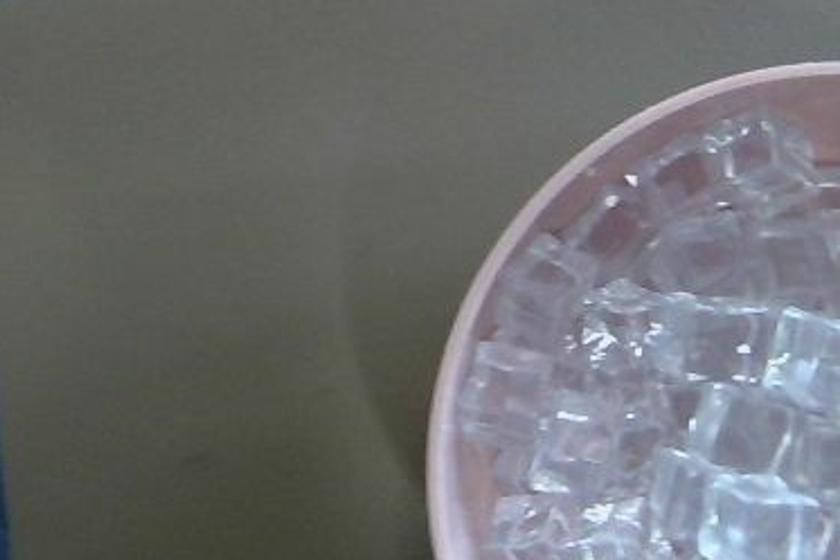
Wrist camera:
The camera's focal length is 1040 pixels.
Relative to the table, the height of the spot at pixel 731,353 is 0.059 m.
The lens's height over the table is 0.356 m.
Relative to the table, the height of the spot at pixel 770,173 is 0.059 m.
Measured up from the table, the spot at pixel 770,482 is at 0.061 m.
